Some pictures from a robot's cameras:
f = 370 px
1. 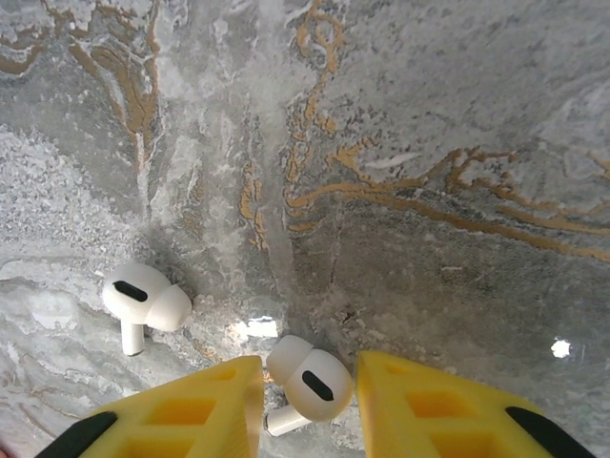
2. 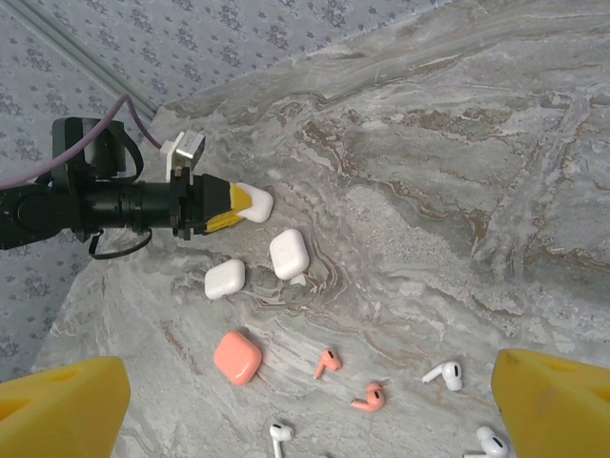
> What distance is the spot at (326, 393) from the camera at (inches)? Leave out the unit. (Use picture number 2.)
13.8
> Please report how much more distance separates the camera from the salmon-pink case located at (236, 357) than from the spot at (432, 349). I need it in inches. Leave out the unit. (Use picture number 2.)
3.2
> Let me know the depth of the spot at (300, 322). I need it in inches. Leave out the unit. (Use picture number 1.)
3.8
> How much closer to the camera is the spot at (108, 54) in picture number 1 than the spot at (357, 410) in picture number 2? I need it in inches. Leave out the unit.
9.4
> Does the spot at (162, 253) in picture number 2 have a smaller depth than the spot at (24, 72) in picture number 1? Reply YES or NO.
NO
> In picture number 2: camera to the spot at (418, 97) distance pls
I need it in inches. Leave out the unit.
18.2
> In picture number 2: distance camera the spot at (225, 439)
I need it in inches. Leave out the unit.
15.2
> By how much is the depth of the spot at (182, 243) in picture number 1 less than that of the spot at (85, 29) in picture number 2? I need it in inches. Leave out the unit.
25.5
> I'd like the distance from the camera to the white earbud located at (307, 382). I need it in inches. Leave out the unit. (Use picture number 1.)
3.4
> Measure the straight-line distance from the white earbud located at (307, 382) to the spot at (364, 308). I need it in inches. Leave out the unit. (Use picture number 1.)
0.8
